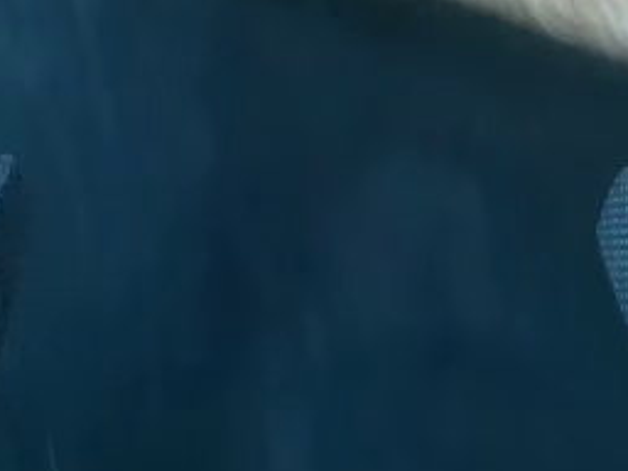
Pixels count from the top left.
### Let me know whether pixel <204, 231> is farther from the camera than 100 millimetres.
Yes.

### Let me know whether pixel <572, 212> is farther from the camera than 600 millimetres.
No.

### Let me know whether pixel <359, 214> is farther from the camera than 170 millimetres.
Yes.

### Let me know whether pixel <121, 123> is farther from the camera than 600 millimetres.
No.

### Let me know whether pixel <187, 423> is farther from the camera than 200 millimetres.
Yes.

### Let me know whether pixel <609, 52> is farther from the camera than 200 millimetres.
Yes.

